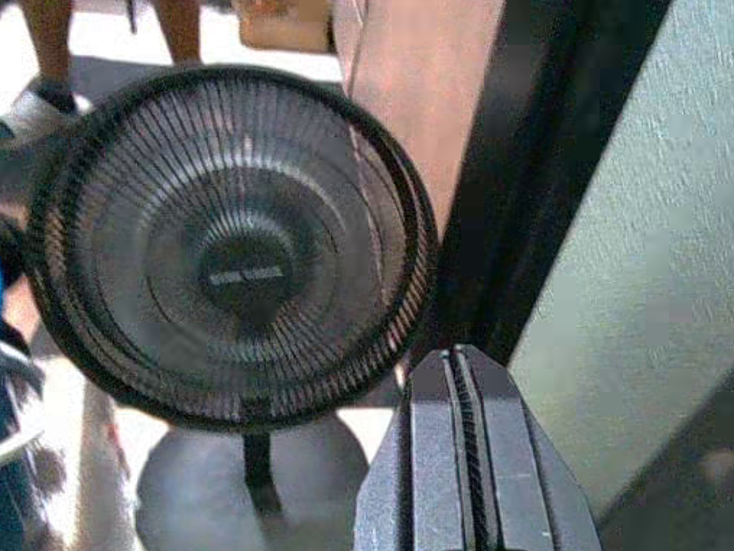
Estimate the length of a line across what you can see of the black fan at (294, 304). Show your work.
Physical span ≈ 30.9 cm
Opposite edges: (105, 389), (435, 242)
Span in pixels = √((435 − 105)² + (389 − 242)²) = 361 px
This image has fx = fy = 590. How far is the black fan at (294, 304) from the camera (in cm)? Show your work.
Distance from the camera = focal length × physical span / span in pixels = 590 × 30.9 / 361 = 50.5 cm
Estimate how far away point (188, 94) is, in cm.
43.5
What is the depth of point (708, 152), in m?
0.333
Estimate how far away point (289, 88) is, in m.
0.448
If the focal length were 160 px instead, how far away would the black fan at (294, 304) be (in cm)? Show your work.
Distance from the camera = focal length × physical span / span in pixels = 160 × 30.9 / 361 = 13.7 cm
